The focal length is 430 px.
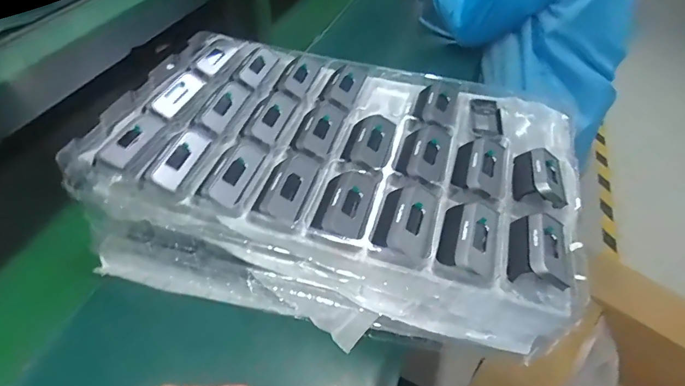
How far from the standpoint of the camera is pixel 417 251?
378 mm

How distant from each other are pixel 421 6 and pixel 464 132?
54.1 centimetres

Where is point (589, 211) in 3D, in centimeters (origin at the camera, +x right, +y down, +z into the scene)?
(83.6, 6.2, 146.2)

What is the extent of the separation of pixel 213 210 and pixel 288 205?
73 millimetres

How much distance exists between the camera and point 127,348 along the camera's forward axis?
0.468 meters

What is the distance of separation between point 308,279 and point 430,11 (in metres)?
0.708

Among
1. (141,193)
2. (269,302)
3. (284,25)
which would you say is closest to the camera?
(141,193)

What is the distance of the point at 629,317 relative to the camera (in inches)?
39.68

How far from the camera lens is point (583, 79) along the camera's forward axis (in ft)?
2.850

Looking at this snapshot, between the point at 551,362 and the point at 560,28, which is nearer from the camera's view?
the point at 560,28

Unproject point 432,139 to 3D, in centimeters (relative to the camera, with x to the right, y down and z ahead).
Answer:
(9.8, -5.8, 46.8)

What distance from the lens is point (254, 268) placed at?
44.5 centimetres

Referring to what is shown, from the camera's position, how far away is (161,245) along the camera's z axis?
480 mm

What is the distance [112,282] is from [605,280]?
3.414 feet

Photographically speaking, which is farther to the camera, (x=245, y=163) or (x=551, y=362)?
(x=551, y=362)

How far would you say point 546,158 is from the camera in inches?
18.23

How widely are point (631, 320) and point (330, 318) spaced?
0.898m

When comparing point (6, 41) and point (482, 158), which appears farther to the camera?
point (6, 41)

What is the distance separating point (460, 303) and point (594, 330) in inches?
31.36

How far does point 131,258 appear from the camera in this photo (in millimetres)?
504

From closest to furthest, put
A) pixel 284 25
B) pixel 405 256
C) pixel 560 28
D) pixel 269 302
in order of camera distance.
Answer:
pixel 405 256
pixel 269 302
pixel 560 28
pixel 284 25

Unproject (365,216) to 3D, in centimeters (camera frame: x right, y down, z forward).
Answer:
(2.1, 2.2, 40.5)

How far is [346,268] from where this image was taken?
40.3cm
